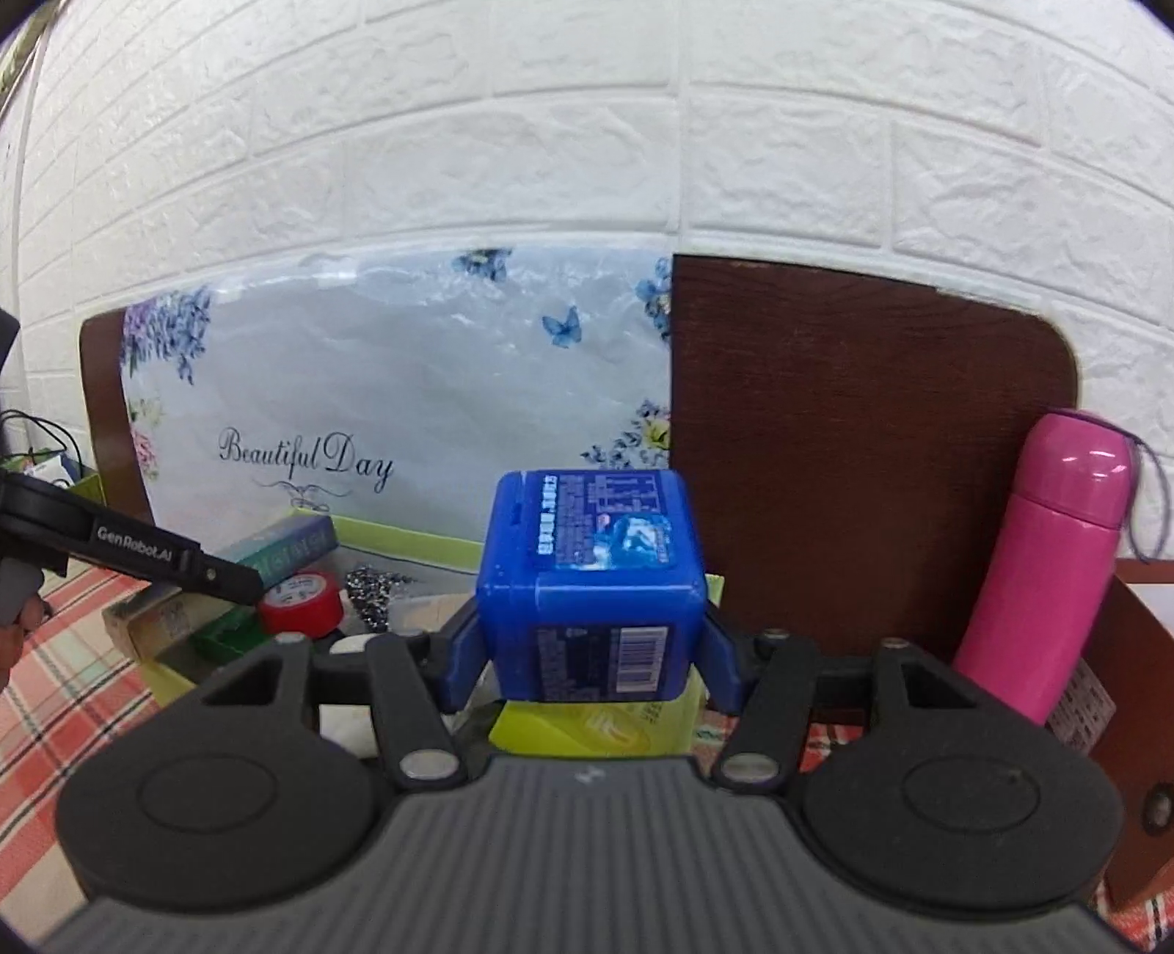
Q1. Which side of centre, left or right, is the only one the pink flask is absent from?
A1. left

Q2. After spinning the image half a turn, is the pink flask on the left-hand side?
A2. yes

